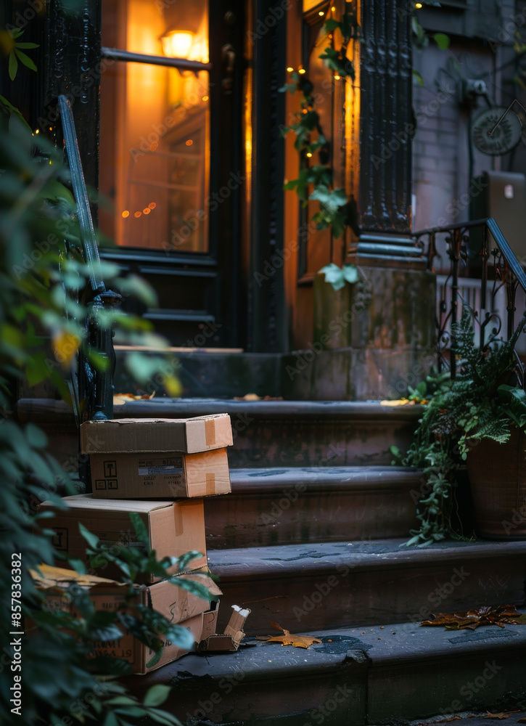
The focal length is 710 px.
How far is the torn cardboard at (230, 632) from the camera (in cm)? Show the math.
Opposite edges: (247, 608), (208, 651)
Real size ~ 19.1 cm
Apparent size = sqrt((247 - 208)**2 + (651 - 608)**2) = 58 px
Depth = focal length * real size / apparent size = 710 * 19.1 / 58 = 233.8 cm
